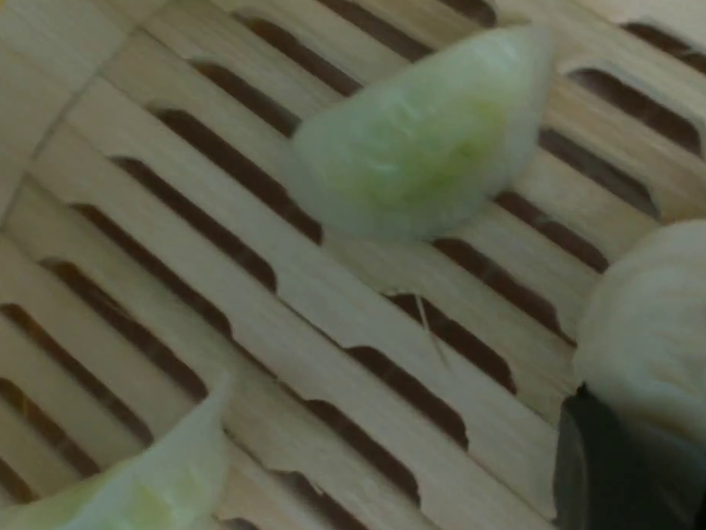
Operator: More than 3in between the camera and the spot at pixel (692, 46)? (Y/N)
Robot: Y.
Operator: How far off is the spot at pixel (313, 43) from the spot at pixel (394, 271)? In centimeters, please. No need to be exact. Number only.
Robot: 5
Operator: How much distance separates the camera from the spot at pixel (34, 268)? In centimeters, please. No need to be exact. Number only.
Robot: 16
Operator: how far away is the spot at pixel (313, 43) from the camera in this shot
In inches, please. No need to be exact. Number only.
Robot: 6
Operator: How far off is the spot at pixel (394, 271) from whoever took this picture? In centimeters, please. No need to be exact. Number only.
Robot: 14
